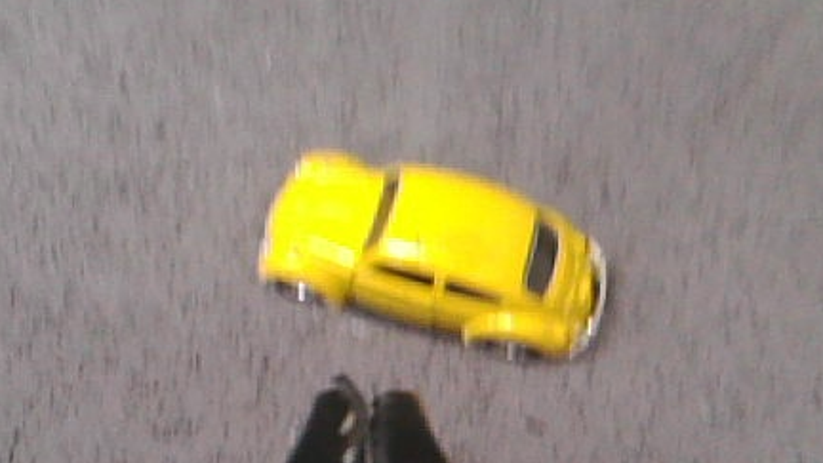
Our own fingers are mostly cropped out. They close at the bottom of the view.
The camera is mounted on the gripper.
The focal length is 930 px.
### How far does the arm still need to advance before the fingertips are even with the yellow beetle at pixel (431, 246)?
~152 millimetres

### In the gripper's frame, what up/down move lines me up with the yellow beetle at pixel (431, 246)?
Down: 37 millimetres

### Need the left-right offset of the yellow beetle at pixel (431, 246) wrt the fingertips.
Right: 21 millimetres

